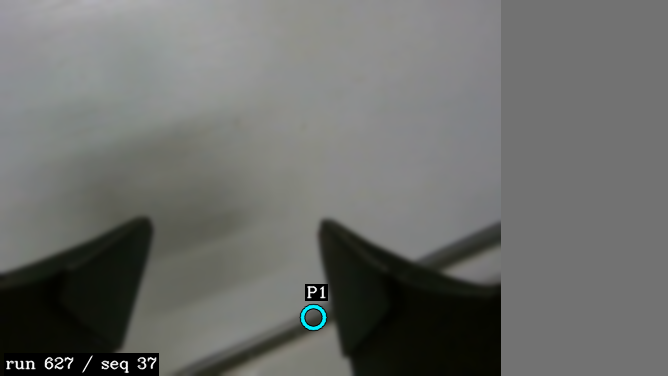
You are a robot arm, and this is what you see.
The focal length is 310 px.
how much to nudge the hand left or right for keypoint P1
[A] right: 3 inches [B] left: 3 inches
A
